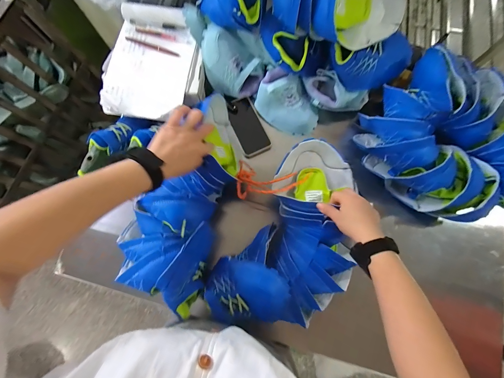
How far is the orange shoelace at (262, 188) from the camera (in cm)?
47.1
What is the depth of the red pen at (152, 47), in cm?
57.3
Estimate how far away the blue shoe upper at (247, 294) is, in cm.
43.1
